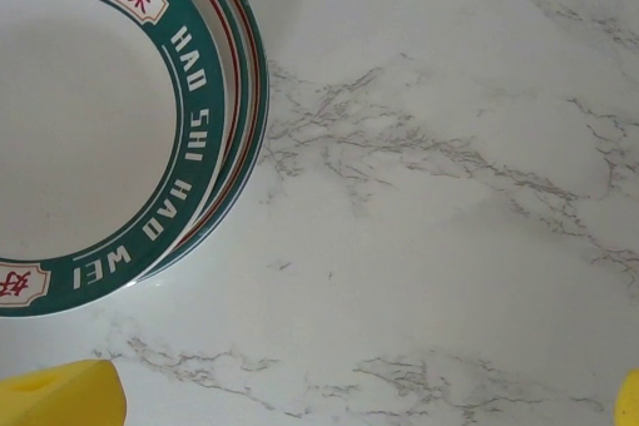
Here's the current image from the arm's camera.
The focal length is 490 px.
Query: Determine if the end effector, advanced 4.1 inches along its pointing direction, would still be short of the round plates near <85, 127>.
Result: Yes.
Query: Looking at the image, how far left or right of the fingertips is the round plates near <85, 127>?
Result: 5.6 inches left.
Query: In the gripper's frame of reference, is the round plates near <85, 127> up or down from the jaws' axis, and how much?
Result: 0.1 inches up.
